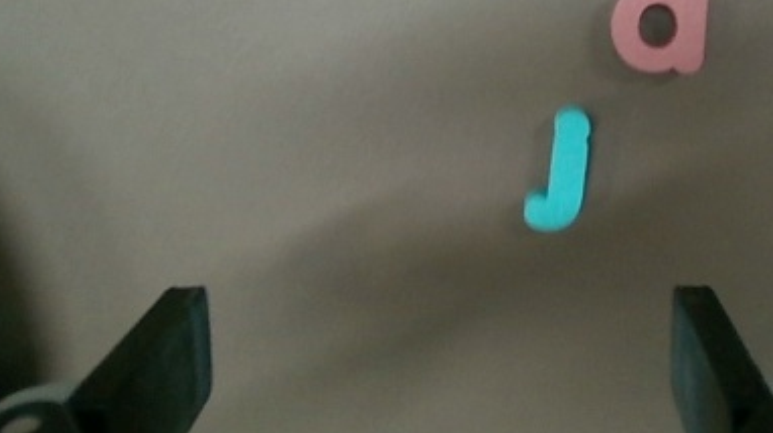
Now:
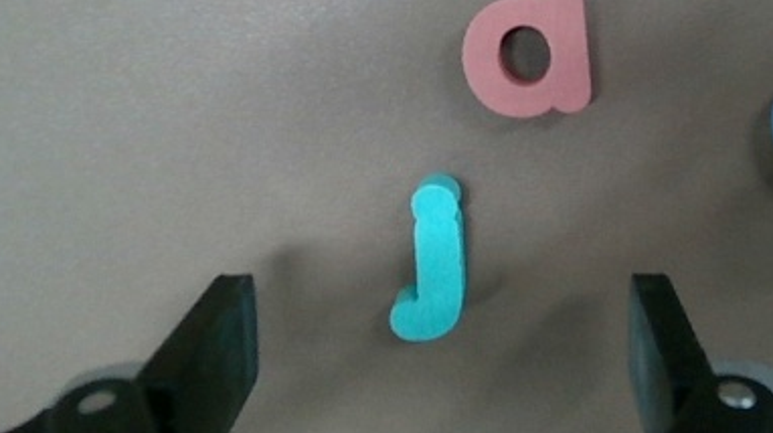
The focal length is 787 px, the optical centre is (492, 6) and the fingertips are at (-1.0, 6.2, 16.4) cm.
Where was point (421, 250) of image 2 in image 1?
[556, 161]
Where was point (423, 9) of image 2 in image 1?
out of view
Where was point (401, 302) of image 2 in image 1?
[534, 199]
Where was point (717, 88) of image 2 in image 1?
out of view
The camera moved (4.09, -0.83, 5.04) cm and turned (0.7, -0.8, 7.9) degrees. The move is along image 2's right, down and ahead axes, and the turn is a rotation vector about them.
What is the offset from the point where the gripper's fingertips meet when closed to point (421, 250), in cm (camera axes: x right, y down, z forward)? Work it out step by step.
Match in image 1: (556, 161)
Lens distortion: small
Without the rotation = (556, 161) rotated by (-0.7, 0.8, -7.9) degrees = (589, 160)
Shift in x = 589 - 421 = 168 px
Pixels from centre = 589 - 492 = 97 px
Depth = (focal length · move right - pixels from centre · move ahead) / shift = (787 · 4.09 - 97 · 5.04) / 168 = (3218.83 - 488.88) / 168 = 2729.95 / 168 = 16.2 cm
Right of the camera = (x - centre x) · depth / focal length = (421 - 492) · 16.2 / 787 = -1.5 cm
Down from the camera = (y - centre y) · depth / focal length = (250 - 6) · 16.2 / 787 = 5.0 cm
From the fingertips = (right, down, depth) - fingertips = (-1.5, 5.0, 16.2) - (-1.0, 6.2, 16.4) = (-0.5, -1.2, -0.2) cm
Would the fingertips close on that exact spot? maybe
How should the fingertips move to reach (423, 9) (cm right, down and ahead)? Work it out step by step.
Match in image 1: out of view, so can't triangulate
Estimated depth ≈ 16.3 cm
Right of the camera = (x - centre x) · depth / focal length = (423 - 492) · 16.3 / 787 = -1.4 cm
Down from the camera = (y - centre y) · depth / focal length = (9 - 6) · 16.3 / 787 = 0.1 cm
From the fingertips = (right, down, depth) - fingertips = (-1.4, 0.1, 16.3) - (-1.0, 6.2, 16.4) = (-0.4, -6.1, -0.1) cm
Would the fingertips close on that exact spot? no
